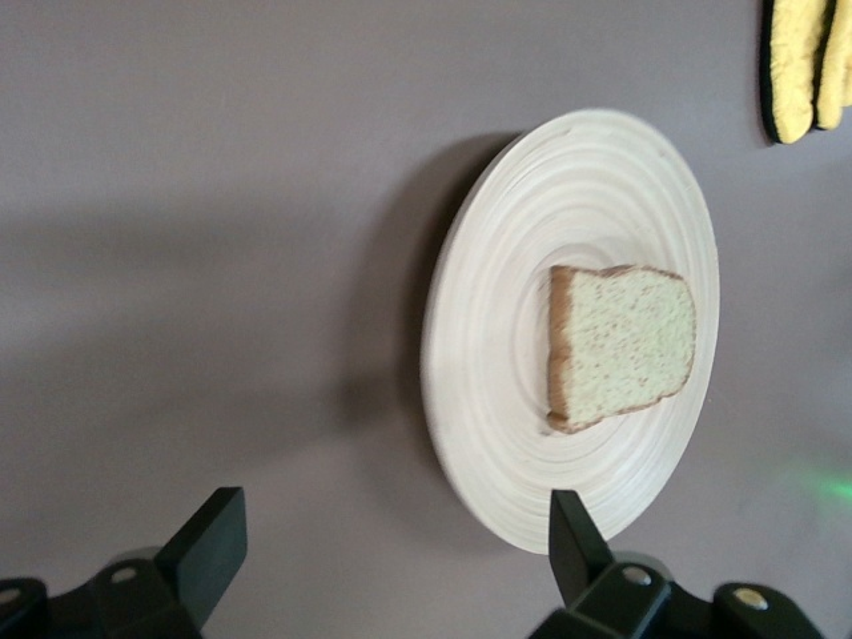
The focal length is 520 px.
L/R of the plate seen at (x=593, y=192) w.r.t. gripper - right
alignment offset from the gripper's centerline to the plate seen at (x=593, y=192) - right 0.122 m, up 0.137 m
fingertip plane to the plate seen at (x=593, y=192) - 0.204 m
